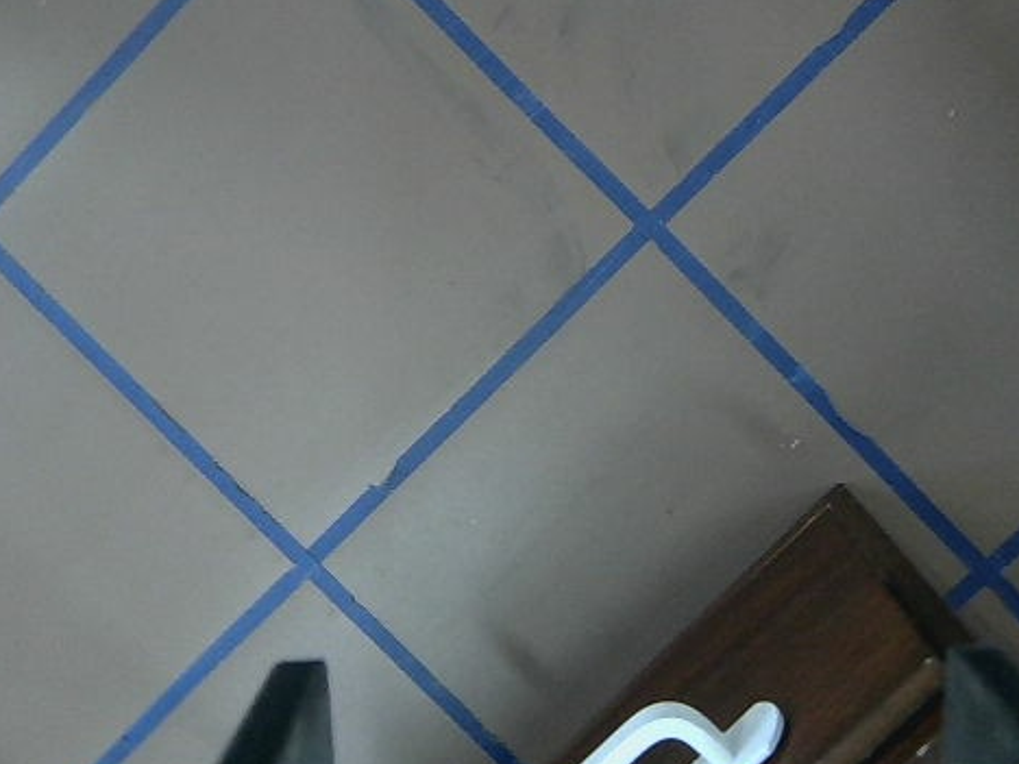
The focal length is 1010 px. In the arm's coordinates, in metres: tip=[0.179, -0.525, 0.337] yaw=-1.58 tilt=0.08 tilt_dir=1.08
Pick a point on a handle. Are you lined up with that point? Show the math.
Handle: pixel (732, 752)
Spot straight below the gripper: (628, 383)
Error right in the picture: about 0.033 m
Error up in the picture: about -0.105 m
Picture right, in the arm's axes = (cos(yaw), sin(yaw)) = (cos(-1.58), sin(-1.58)) = (-0.009, -1.000)
Picture up, in the arm's axes = (-sin(yaw), cos(yaw)) = (1.000, -0.009)
Move = error right * picture right + error up * picture up = 0.033 * (-0.009, -1.000) + (-0.105) * (1.000, -0.009) = (-0.105, -0.032) m
Target = tip + move = (0.179, -0.525) + (-0.105, -0.032) = (0.074, -0.557) m
Distance to move = sqrt((-0.105)^2 + (-0.032)^2) = 0.110 m
Lined up (within 0.02 m)? 0.110 >= 0.02, so no
